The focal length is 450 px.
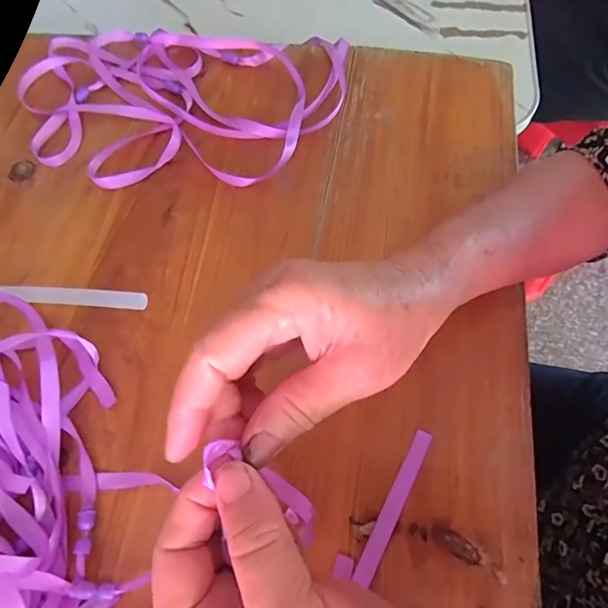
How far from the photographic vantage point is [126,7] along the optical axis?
549 millimetres

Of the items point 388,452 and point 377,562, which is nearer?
point 377,562

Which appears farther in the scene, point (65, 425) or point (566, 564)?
point (566, 564)

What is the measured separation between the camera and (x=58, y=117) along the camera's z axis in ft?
1.284

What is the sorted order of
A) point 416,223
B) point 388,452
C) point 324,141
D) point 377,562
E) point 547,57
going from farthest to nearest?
1. point 547,57
2. point 324,141
3. point 416,223
4. point 388,452
5. point 377,562

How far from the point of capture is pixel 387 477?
0.259m

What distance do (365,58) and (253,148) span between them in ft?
0.457

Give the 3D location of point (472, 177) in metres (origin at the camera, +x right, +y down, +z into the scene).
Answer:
(0.132, -0.099, 0.351)

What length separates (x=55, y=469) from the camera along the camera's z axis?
0.866 feet

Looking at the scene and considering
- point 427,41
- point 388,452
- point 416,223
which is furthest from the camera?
point 427,41

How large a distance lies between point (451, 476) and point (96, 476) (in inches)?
8.14

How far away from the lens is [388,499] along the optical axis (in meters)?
0.254

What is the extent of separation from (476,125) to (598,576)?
0.351m

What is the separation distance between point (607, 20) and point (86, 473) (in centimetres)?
87.4

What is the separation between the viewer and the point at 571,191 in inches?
11.04

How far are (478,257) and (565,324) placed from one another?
40.68 inches

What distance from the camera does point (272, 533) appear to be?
0.506 feet

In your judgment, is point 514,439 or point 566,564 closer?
point 514,439

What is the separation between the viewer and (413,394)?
278 millimetres

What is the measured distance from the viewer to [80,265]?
0.330 m

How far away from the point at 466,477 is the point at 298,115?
294 millimetres

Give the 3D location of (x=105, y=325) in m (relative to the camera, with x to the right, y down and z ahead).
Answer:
(-0.136, 0.015, 0.308)

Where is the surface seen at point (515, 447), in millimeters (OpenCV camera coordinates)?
(125, 84, 266)
